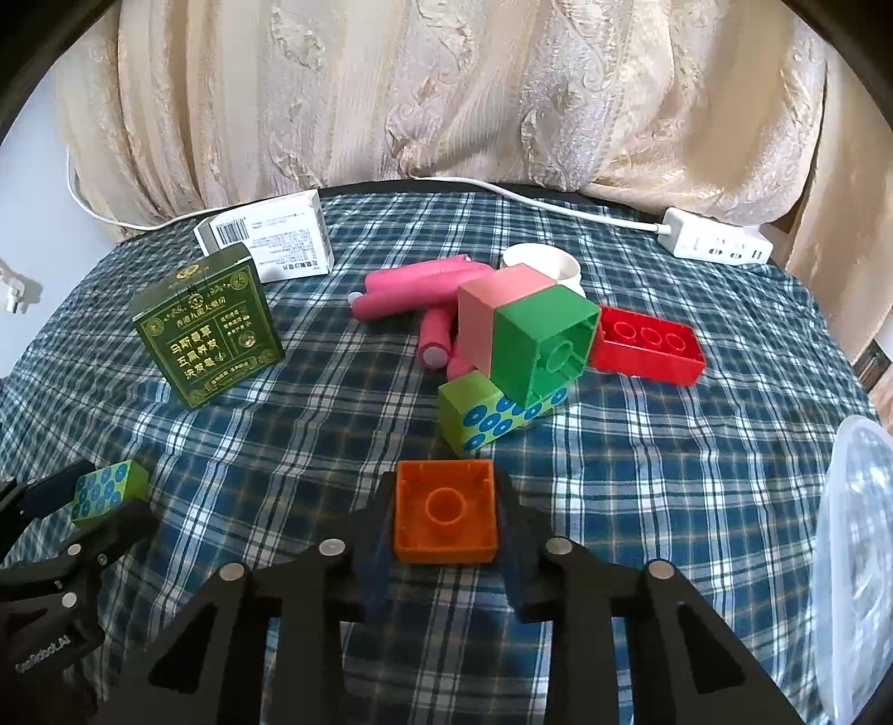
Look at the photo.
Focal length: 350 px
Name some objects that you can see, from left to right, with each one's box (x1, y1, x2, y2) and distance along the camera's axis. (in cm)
1. dark green box: [130, 243, 284, 409], 13.0 cm
2. white medicine box: [195, 190, 334, 283], 19.9 cm
3. pink foam stick: [349, 262, 493, 321], 16.8 cm
4. pink foam stick: [365, 254, 469, 292], 18.5 cm
5. red toy block: [393, 460, 498, 564], 10.6 cm
6. pink foam stick: [418, 301, 458, 369], 15.3 cm
7. green toy block: [439, 370, 567, 456], 12.0 cm
8. pink foam stick: [446, 353, 476, 381], 14.8 cm
9. pink toy block: [455, 264, 556, 377], 10.7 cm
10. green toy block: [490, 285, 601, 408], 9.3 cm
11. white tape roll: [501, 243, 586, 297], 20.0 cm
12. red toy block: [589, 306, 705, 386], 15.7 cm

